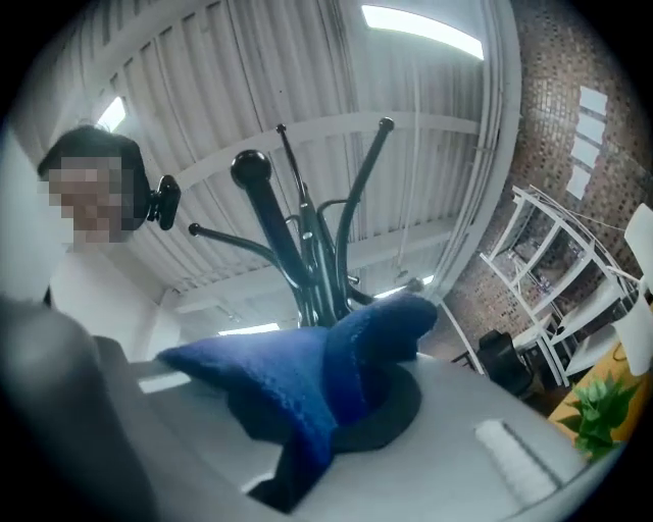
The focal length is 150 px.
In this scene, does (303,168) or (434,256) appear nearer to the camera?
(303,168)

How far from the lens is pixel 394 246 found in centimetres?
213.5

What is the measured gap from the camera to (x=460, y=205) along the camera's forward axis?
2267mm

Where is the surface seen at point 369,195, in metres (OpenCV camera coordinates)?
(0.515, -0.793, 1.853)

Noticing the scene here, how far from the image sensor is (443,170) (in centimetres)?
175.5

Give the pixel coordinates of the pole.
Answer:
(302, 271)

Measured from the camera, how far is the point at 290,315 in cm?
348.1

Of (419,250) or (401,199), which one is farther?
(419,250)

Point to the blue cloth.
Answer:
[305, 372]

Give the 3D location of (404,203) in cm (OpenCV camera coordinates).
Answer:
(108.7, -78.3, 203.9)

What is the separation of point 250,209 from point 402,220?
2.153 m

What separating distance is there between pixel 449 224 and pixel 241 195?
3.142 meters

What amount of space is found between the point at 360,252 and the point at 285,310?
221.5cm

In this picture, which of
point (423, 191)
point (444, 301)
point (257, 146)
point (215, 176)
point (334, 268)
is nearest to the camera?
point (334, 268)

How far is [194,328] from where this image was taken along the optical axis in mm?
2629

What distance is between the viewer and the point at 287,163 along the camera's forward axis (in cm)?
141.0

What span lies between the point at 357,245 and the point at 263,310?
244.4 centimetres

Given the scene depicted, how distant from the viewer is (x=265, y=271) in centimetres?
224.4

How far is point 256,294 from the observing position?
7.044ft
